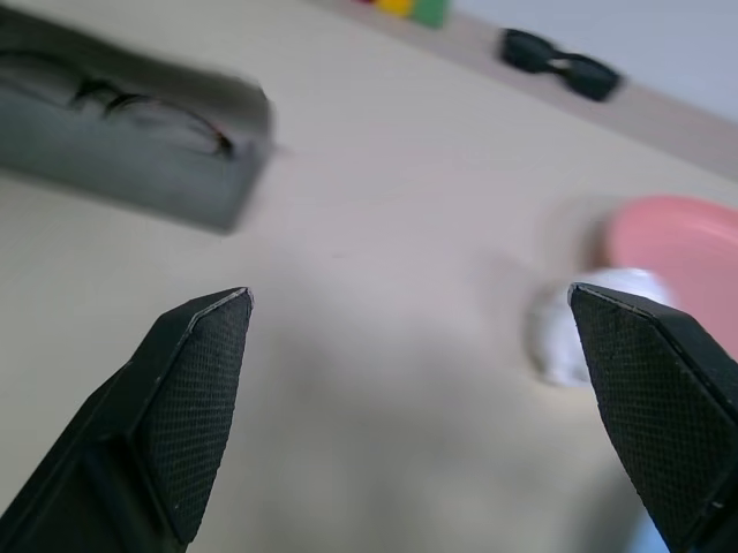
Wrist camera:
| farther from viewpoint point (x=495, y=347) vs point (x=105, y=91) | point (x=105, y=91) |
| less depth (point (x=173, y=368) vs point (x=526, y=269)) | point (x=173, y=368) |
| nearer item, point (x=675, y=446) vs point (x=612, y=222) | point (x=675, y=446) |
